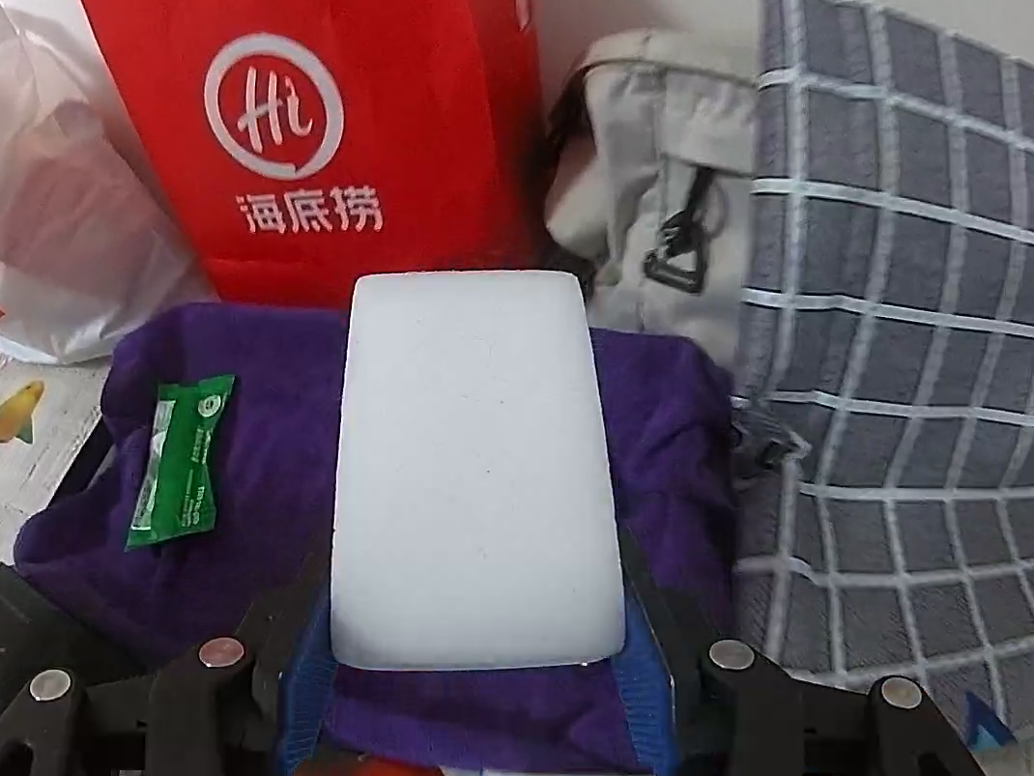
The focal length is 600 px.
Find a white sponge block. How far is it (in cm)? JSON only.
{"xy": [476, 548], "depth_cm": 10.3}
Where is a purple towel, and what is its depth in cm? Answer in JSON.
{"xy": [171, 596], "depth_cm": 25.2}
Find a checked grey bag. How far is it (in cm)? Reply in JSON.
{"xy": [955, 282], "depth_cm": 18.3}
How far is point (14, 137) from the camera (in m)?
0.268
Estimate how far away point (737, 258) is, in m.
0.259
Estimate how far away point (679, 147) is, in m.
0.250
